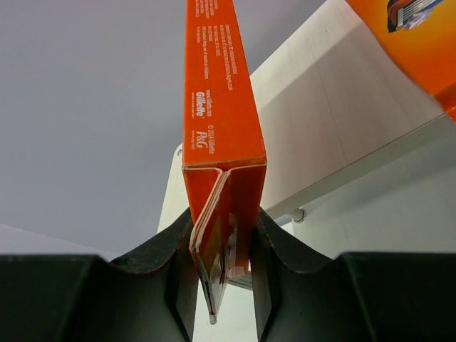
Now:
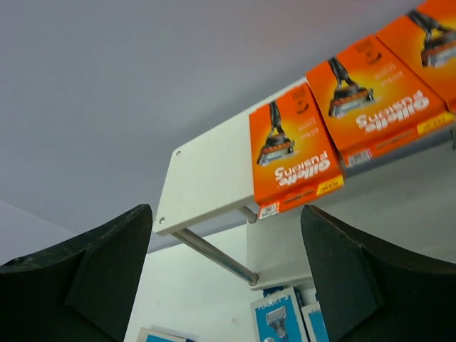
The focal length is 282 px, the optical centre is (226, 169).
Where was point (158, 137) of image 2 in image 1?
[156, 135]
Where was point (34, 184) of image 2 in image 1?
[52, 210]
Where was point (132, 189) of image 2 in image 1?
[151, 201]
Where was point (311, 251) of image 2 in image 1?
on the gripper
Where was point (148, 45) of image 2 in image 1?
[97, 13]
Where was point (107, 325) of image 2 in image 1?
on the gripper
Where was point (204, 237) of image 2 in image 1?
hidden
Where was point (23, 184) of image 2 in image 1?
[43, 213]
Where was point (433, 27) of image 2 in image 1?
out of view
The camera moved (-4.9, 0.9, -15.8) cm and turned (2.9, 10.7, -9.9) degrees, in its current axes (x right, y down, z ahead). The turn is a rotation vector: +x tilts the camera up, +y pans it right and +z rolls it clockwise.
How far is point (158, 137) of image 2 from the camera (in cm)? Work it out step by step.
Match in image 1: (156, 135)
Lens distortion: small
Corrected for the turn = (156, 135) rotated by (-2.9, -10.7, 9.9) degrees = (104, 131)
Shift in x = 104 - 158 = -54 px
Pixels from centre = 104 - 226 = -122 px
Depth = (focal length · move right - pixels from centre · move ahead) / shift = (282 · (-4.9) - (-122) · (-15.8)) / (-54) = (-1381.8 - 1927.6) / (-54) = -3309.4 / (-54) = 61.3 cm
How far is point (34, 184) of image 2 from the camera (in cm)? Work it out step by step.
Match in image 1: (52, 210)
Lens distortion: small
Corrected for the turn = (52, 210) rotated by (-2.9, -10.7, 9.9) degrees = (-40, 192)
Shift in x = -40 - 34 = -74 px
Pixels from centre = -40 - 226 = -266 px
Depth = (focal length · move right - pixels from centre · move ahead) / shift = (282 · (-4.9) - (-266) · (-15.8)) / (-74) = (-1381.8 - 4202.8) / (-74) = -5584.6 / (-74) = 75.5 cm
